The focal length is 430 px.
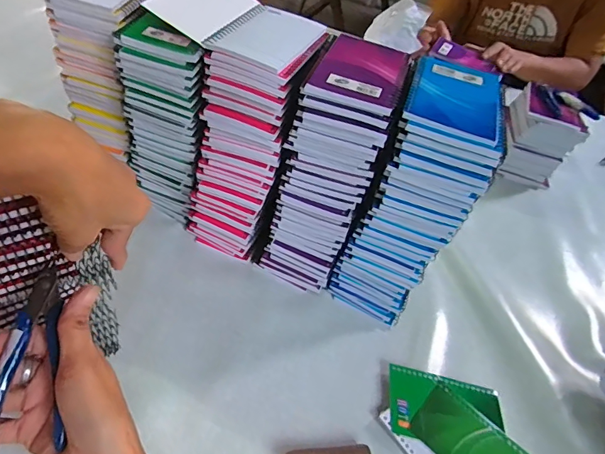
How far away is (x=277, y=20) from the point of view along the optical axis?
1.581ft

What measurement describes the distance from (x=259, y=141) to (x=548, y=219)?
0.60 meters

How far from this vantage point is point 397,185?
1.466 feet

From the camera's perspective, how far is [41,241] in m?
0.28

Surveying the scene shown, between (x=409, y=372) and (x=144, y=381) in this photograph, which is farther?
(x=409, y=372)

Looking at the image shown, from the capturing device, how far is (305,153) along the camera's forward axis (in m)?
0.45

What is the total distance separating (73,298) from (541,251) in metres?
0.73

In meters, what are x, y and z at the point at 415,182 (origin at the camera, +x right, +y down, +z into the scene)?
(0.108, -0.045, 0.439)

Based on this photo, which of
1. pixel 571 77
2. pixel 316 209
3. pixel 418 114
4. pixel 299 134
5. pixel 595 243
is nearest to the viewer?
pixel 418 114

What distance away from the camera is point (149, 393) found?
447 mm

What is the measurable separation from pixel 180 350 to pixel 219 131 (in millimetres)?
254

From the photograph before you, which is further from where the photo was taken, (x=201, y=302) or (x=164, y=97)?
(x=201, y=302)

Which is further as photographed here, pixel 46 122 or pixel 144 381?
pixel 144 381

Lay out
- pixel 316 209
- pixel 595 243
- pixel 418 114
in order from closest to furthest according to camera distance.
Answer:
pixel 418 114 → pixel 316 209 → pixel 595 243

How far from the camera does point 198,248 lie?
57.6 cm

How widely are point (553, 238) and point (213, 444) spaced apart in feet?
2.17

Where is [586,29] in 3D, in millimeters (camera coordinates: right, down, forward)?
(682, -482, 1139)

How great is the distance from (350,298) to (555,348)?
27.3cm

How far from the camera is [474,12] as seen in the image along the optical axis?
1222 mm

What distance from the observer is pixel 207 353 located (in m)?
0.49

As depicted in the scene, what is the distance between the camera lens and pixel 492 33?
1.22m

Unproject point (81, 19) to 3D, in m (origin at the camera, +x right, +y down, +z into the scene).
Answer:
(-0.243, -0.228, 0.440)

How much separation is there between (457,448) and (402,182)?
11.36 inches
